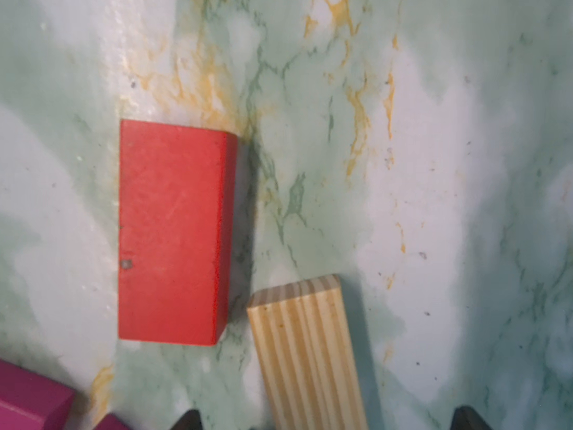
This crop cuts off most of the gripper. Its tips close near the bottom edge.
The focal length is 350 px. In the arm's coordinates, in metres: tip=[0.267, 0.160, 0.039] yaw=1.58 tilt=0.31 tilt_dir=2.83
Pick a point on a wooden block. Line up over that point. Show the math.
Wooden block: at (296, 313)
Where the gripper would land: (314, 391)
Error right in the picture ≈ -0.005 m
Error up in the picture ≈ 0.024 m
Picture right, in the arm's axes = (cos(yaw), sin(yaw)) = (cos(1.58), sin(1.58)) = (-0.009, 1.000)
Picture up, in the arm's axes = (-sin(yaw), cos(yaw)) = (-1.000, -0.009)
Move = error right × picture right + error up × picture up = -0.005 × (-0.009, 1.000) + 0.024 × (-1.000, -0.009) = (-0.024, -0.005) m
Target = tip + move = (0.267, 0.160) + (-0.024, -0.005) = (0.243, 0.155) m
Length of the move = √((-0.024)² + (-0.005)²) = 0.025 m
Lined up before moving (within 0.02 m)? 0.025 ≥ 0.02, so no
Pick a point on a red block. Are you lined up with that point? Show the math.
Red block: at (178, 163)
Where the gripper would land: (314, 391)
Error right in the picture ≈ -0.038 m
Error up in the picture ≈ 0.065 m
Picture right, in the arm's axes = (cos(yaw), sin(yaw)) = (cos(1.58), sin(1.58)) = (-0.009, 1.000)
Picture up, in the arm's axes = (-sin(yaw), cos(yaw)) = (-1.000, -0.009)
Move = error right × picture right + error up × picture up = -0.038 × (-0.009, 1.000) + 0.065 × (-1.000, -0.009) = (-0.065, -0.039) m
Target = tip + move = (0.267, 0.160) + (-0.065, -0.039) = (0.202, 0.121) m
Length of the move = √((-0.065)² + (-0.039)²) = 0.076 m
Lined up (within 0.02 m)? 0.076 ≥ 0.02, so no
